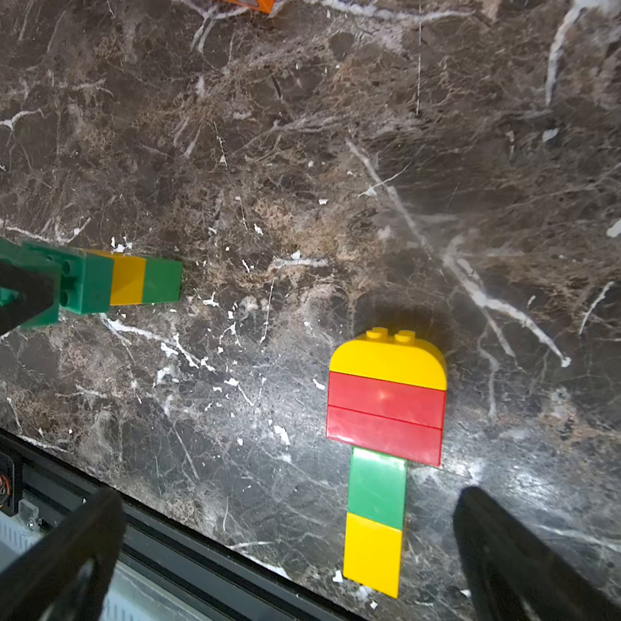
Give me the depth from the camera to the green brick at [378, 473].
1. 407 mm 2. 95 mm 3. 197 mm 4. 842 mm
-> 3
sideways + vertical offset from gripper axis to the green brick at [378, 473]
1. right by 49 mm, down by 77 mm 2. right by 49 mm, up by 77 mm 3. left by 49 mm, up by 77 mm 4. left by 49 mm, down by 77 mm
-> 1
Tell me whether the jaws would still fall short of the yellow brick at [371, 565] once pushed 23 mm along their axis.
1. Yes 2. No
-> 1
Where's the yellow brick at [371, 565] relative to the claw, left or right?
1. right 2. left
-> 1
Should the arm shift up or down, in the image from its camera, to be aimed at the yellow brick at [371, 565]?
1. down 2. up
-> 1
